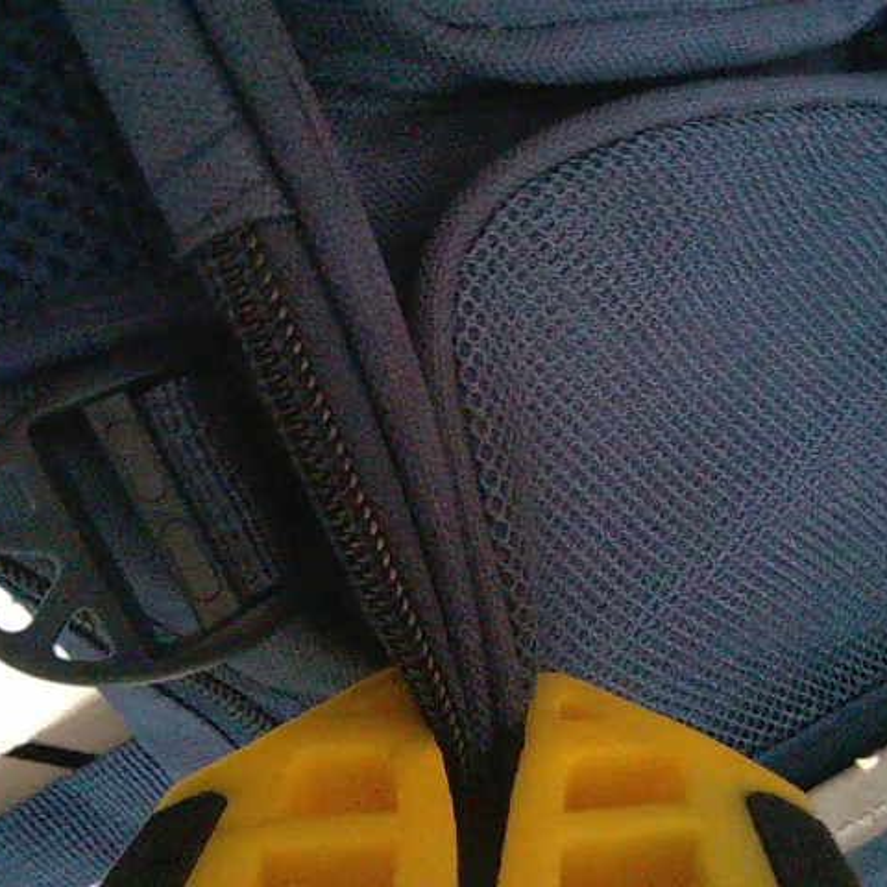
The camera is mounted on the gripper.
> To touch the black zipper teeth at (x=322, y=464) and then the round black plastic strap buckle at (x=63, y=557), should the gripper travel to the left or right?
left
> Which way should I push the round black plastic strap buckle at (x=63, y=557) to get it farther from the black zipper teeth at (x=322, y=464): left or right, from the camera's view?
left
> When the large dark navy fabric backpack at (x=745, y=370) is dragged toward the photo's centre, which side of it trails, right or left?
right
